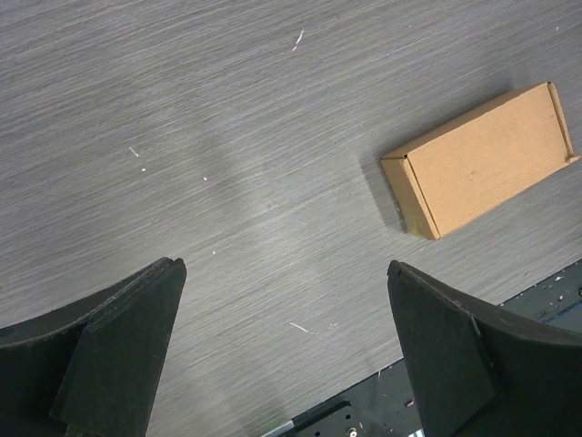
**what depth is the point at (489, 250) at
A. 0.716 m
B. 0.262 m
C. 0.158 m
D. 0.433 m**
D

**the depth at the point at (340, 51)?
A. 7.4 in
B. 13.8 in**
B

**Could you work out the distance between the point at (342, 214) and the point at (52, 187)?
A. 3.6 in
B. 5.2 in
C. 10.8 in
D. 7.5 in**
C

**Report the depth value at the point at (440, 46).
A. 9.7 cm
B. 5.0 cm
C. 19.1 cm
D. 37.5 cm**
D

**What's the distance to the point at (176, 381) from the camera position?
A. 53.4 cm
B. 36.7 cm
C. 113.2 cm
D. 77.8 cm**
B

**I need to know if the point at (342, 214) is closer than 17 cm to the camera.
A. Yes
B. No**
B

